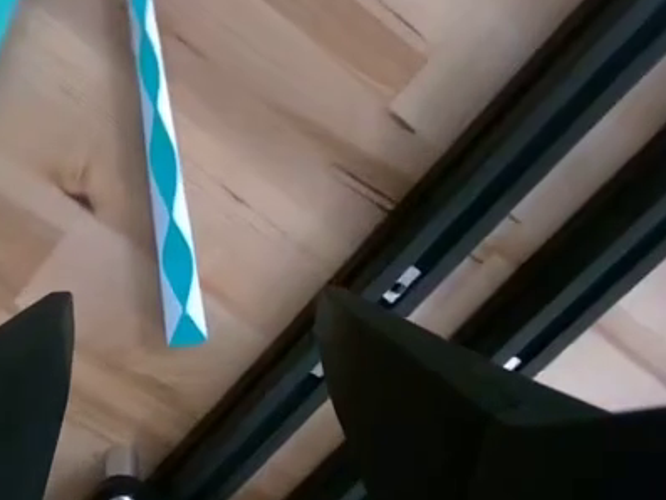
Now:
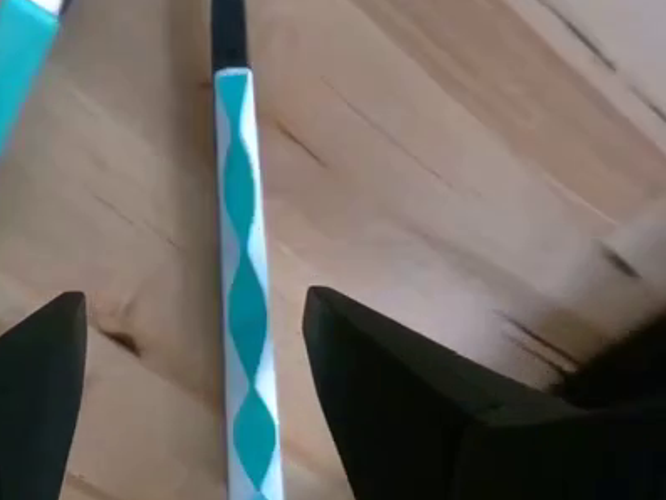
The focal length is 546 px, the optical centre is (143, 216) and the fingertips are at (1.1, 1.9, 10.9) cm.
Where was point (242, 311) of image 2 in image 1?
[159, 161]
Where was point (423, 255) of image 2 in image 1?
[279, 123]
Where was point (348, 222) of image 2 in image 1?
[226, 99]
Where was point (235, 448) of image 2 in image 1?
[165, 275]
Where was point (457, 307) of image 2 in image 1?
[309, 163]
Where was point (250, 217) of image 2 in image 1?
[158, 90]
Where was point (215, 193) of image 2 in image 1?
[135, 77]
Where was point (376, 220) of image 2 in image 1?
[244, 97]
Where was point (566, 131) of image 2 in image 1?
[349, 32]
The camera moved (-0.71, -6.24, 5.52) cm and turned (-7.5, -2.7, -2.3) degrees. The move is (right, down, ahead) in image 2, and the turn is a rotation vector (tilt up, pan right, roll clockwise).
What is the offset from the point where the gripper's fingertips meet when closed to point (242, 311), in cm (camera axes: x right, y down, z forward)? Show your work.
Same point in image 1: (159, 161)
Lens distortion: small
Without the rotation = (159, 161) rotated by (7.5, 2.7, 2.3) degrees = (189, 88)
Disparity in y = 88 - 311 = -223 px
Pixels from centre = 88 - 216 = -128 px
Depth = (focal length · move down - pixels from centre · move ahead) / disparity = (546 · (-6.24) - (-128) · 5.52) / (-223) = (-3407.04 - (-706.56)) / (-223) = -2700.48 / (-223) = 12.1 cm
Right of the camera = (x - centre x) · depth / focal length = (242 - 143) · 12.1 / 546 = 2.2 cm
Down from the camera = (y - centre y) · depth / focal length = (311 - 216) · 12.1 / 546 = 2.1 cm
Offset = (right, down, depth) - fingertips = (2.2, 2.1, 12.1) - (1.1, 1.9, 10.9) = (1.1, 0.2, 1.2) cm
Would the fingertips close on that exact spot? maybe
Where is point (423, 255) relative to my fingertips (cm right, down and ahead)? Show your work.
Same point in image 1: (279, 123)
Lens distortion: small
Without the rotation = (279, 123) rotated by (7.5, 2.7, 2.3) degrees = (317, 52)
Disparity in y = 52 - 255 = -203 px
Pixels from centre = 52 - 216 = -164 px
Depth = (focal length · move down - pixels from centre · move ahead) / disparity = (546 · (-6.24) - (-164) · 5.52) / (-203) = (-3407.04 - (-905.28)) / (-203) = -2501.76 / (-203) = 12.3 cm
Right of the camera = (x - centre x) · depth / focal length = (423 - 143) · 12.3 / 546 = 6.3 cm
Down from the camera = (y - centre y) · depth / focal length = (255 - 216) · 12.3 / 546 = 0.9 cm
Offset = (right, down, depth) - fingertips = (6.3, 0.9, 12.3) - (1.1, 1.9, 10.9) = (5.2, -1.0, 1.4) cm
Would the fingertips close on that exact spot? no
